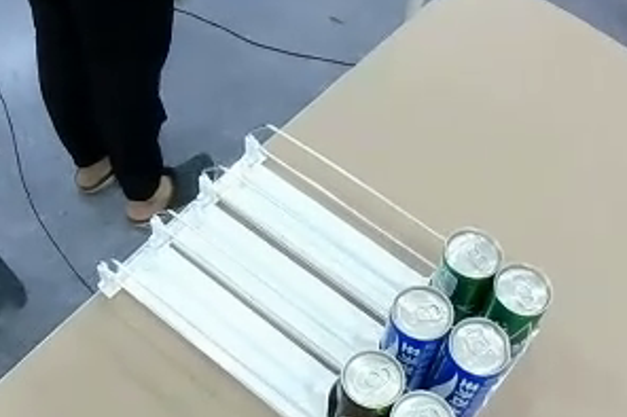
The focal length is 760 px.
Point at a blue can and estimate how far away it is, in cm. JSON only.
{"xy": [420, 314], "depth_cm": 60.2}
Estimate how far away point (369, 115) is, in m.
0.891
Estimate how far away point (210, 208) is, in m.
0.827
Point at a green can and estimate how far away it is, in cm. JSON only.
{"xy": [471, 255], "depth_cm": 62.7}
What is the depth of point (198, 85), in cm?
216.1
